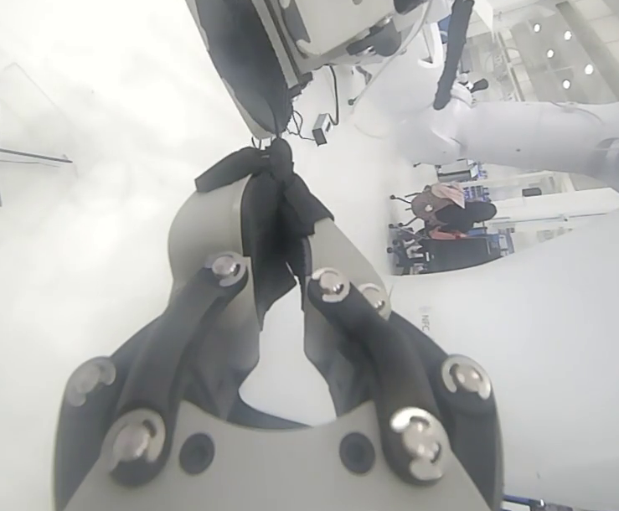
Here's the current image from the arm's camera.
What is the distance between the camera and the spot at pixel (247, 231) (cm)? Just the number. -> 10.8
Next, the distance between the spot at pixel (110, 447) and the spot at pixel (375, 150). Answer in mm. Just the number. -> 4069
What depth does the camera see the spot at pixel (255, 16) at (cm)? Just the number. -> 14.7
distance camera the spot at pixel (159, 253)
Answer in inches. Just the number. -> 16.1
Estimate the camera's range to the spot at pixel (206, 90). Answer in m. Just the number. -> 0.493
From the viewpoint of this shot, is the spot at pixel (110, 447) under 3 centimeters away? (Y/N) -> N
